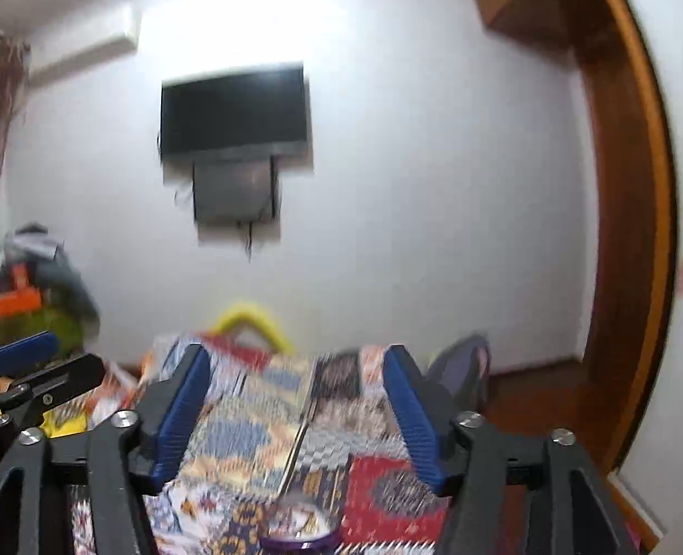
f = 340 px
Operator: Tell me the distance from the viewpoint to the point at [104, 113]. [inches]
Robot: 55in.
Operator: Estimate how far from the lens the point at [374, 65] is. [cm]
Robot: 148cm.
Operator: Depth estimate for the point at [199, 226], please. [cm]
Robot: 156cm.
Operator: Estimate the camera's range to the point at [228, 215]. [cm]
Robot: 149cm.
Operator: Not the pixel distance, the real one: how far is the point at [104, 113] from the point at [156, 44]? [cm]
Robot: 50cm.
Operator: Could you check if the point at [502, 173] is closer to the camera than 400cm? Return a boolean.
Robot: True
